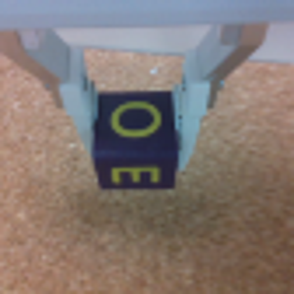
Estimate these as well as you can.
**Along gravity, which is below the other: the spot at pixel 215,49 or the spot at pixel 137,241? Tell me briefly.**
It's the spot at pixel 137,241.

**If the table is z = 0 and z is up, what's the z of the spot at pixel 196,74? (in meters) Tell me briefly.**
Its height is 0.117 meters.

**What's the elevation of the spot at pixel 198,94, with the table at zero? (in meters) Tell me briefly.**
It's 0.110 meters up.

